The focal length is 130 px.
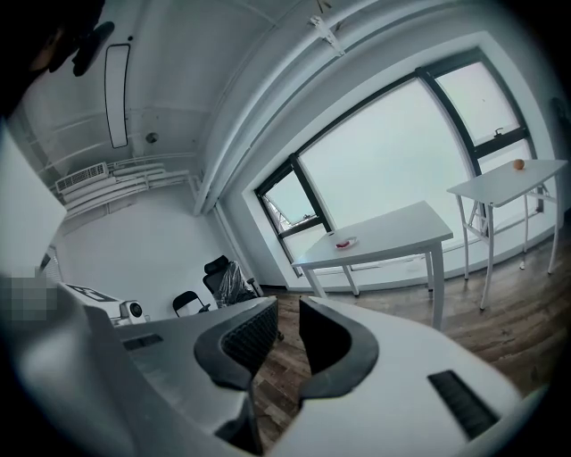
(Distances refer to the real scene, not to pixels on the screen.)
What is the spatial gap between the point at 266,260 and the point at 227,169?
4.961ft

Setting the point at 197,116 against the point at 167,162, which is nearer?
the point at 197,116

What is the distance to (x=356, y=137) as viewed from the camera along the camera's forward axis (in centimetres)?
110.9

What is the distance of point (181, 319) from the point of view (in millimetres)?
55

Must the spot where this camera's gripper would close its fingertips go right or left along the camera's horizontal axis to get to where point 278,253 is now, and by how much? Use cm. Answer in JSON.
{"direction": "left", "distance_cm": 11.4}

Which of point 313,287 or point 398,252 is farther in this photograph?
point 313,287

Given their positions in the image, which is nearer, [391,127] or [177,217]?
[391,127]

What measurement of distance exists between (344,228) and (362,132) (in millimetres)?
971

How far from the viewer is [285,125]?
1184 millimetres

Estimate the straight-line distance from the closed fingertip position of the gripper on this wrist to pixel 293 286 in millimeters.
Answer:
2142

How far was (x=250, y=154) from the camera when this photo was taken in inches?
61.47

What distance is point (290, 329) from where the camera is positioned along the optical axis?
1.25 metres

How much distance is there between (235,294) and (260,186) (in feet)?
5.34

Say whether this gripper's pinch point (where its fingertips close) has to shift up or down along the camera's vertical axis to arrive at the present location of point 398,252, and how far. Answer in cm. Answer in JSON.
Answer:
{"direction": "down", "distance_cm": 4.5}

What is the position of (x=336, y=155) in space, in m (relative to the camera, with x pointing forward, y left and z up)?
(1.307, -0.546, 0.786)

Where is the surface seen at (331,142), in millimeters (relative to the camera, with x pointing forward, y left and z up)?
(1286, -492, 939)

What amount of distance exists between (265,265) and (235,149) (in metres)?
1.84

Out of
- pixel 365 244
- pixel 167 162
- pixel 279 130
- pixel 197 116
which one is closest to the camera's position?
pixel 365 244

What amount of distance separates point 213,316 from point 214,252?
2728 millimetres

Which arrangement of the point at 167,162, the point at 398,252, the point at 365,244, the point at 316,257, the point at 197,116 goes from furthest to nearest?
the point at 167,162
the point at 197,116
the point at 316,257
the point at 365,244
the point at 398,252

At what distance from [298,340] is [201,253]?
7.061 feet

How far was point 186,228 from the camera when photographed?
2.19 meters

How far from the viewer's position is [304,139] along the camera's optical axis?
132.8 cm

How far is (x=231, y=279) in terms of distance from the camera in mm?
1565

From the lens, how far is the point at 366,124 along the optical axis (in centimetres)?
100.1

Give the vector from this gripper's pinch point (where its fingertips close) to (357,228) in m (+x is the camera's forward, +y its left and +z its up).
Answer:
(0.862, -0.554, 0.055)

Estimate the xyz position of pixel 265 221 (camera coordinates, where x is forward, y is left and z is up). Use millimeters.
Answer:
(2142, 336, 104)
